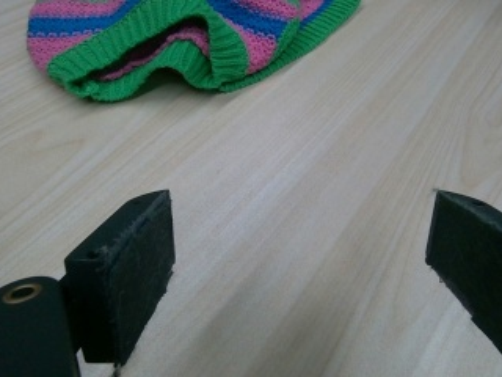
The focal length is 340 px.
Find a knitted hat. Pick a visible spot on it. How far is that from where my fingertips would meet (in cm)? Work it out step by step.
Where the fingertips would meet: at (302, 208), depth ≈ 11.2 cm
Knitted hat: at (101, 43), depth ≈ 18.5 cm
Forward = object depth - fingertip depth = 18.5 - 11.2 = 7.3 cm
Right of the fingertips ≈ -10.3 cm
Down from the fingertips ≈ -8.6 cm
Distance = sqrt(forward^2 + right^2 + down^2) = sqrt(7.3^2 + (-10.3)^2 + (-8.6)^2) = 15.3 cm
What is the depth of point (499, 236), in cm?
6.8
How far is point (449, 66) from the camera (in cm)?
21.7
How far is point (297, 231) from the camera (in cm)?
14.9
